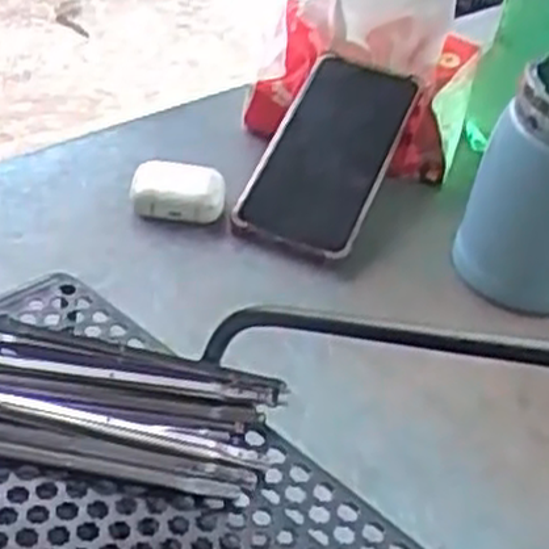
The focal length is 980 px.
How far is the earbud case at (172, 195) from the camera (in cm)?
63.6
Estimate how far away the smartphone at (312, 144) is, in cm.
67.1
